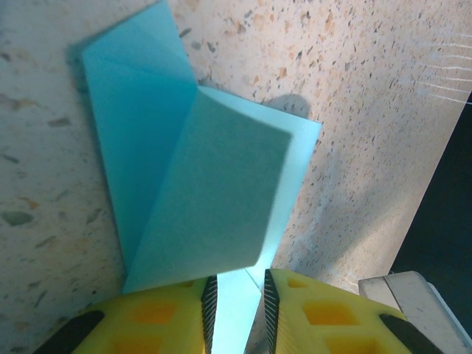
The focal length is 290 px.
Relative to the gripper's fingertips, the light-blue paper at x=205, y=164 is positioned 0.009 m left, 0.042 m up and 0.001 m back.
